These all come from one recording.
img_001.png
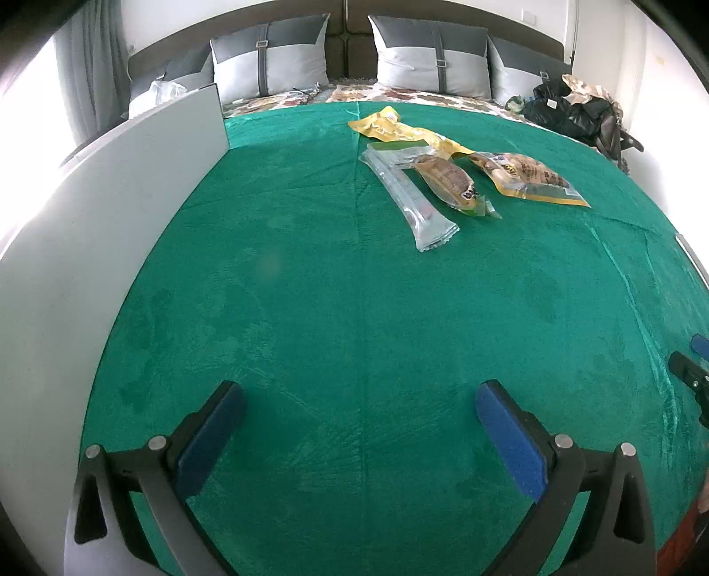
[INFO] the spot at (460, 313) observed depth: 138 mm
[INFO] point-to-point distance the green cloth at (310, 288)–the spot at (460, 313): 82 mm
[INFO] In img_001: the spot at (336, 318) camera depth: 137 mm
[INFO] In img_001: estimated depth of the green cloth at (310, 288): 149 mm
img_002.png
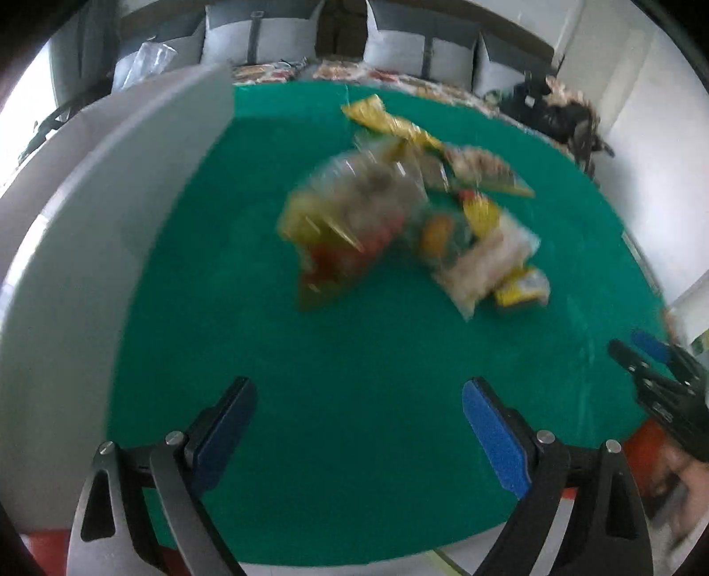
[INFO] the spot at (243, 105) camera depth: 345 mm
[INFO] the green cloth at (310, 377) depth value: 154 mm
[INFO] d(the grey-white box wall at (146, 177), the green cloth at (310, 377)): 197 mm
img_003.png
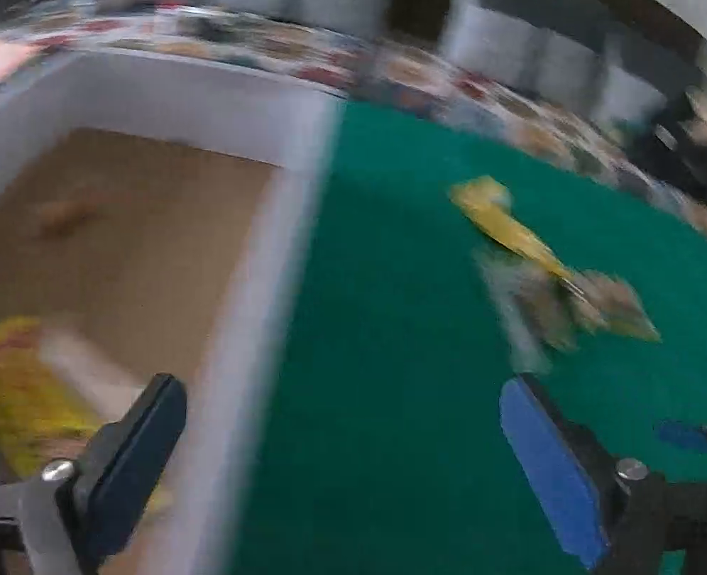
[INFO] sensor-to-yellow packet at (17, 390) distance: 216 mm
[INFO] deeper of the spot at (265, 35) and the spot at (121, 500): the spot at (265, 35)
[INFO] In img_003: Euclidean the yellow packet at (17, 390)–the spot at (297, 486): 192 mm
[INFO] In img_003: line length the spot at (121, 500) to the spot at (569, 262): 532 mm
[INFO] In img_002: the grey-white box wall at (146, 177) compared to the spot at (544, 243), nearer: the grey-white box wall at (146, 177)
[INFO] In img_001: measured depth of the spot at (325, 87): 899 mm
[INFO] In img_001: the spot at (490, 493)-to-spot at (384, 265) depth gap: 76 mm
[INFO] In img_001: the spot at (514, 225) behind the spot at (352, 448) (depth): 87 mm
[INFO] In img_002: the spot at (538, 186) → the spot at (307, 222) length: 419 mm
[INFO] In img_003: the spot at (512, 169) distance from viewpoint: 631 mm
